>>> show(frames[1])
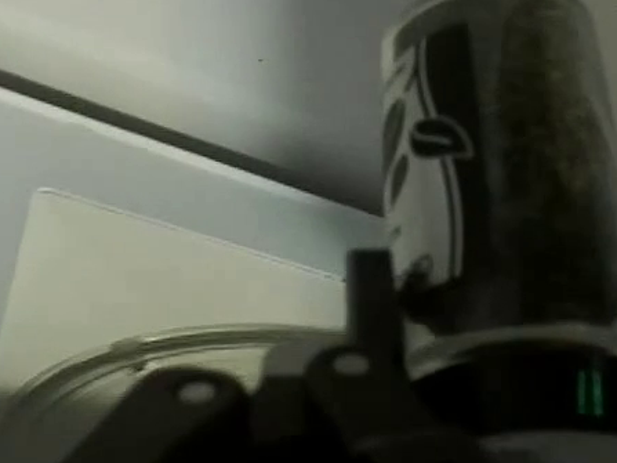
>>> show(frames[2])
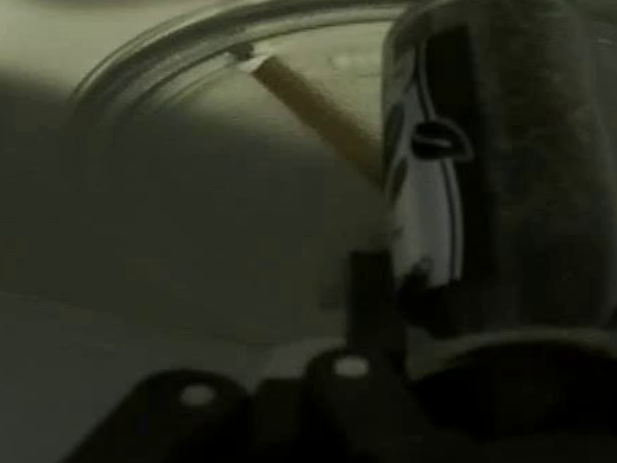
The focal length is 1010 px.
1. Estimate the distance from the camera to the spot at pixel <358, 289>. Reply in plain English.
The estimated depth of the spot at pixel <358, 289> from the camera is 149 millimeters.
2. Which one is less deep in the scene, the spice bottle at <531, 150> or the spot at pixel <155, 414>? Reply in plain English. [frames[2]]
Out of the spice bottle at <531, 150> and the spot at pixel <155, 414>, closest to the camera is the spot at pixel <155, 414>.
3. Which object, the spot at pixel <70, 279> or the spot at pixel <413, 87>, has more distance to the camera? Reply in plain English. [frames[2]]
Seen from the camera, of the spot at pixel <70, 279> and the spot at pixel <413, 87> the further one is the spot at pixel <70, 279>.
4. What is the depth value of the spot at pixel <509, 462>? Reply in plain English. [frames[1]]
Relative to the camera, the spot at pixel <509, 462> sits at a depth of 152 millimeters.
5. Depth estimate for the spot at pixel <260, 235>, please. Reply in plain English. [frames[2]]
The depth of the spot at pixel <260, 235> is 414 millimeters.
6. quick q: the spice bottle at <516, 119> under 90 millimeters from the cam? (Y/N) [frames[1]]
N.
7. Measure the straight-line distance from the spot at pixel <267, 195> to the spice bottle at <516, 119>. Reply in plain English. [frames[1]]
The estimated distance from the spice bottle at <516, 119> to the spot at pixel <267, 195> is 239 millimeters.
